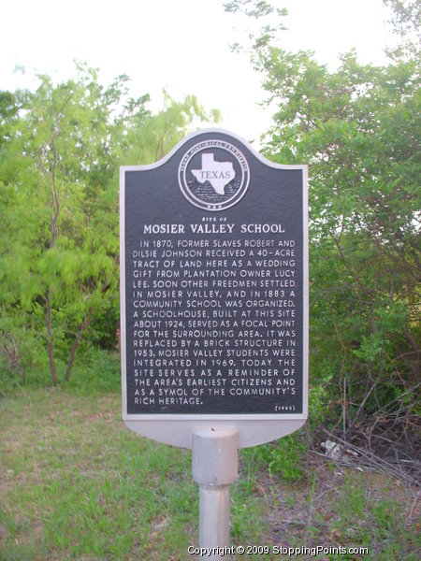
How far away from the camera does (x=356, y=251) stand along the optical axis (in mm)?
5105

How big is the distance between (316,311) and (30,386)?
18.5ft

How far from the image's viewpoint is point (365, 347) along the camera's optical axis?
4516 mm

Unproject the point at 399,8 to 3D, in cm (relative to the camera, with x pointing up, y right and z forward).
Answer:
(290, 201, 576)

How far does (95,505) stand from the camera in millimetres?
4156

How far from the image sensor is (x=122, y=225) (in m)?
2.95

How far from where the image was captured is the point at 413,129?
4.75 metres

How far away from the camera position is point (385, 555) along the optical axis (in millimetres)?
3311

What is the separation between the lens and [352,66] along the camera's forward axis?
5387 mm

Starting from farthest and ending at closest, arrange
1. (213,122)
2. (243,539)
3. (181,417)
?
1. (213,122)
2. (243,539)
3. (181,417)

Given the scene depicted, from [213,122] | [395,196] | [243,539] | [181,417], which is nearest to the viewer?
[181,417]

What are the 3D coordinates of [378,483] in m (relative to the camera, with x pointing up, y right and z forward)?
(-1.65, 1.36, 4.38)

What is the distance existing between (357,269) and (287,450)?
182 cm

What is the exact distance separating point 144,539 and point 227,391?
152 cm

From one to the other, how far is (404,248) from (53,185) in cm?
540

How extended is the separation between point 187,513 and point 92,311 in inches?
208

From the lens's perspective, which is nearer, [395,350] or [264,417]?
[264,417]

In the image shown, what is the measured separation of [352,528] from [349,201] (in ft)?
8.16

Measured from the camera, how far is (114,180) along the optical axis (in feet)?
28.9

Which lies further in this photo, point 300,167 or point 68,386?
point 68,386

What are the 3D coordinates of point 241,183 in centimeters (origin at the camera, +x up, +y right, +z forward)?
(53, 17, 294)

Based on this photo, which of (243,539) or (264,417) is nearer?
(264,417)

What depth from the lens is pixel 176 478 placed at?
476cm
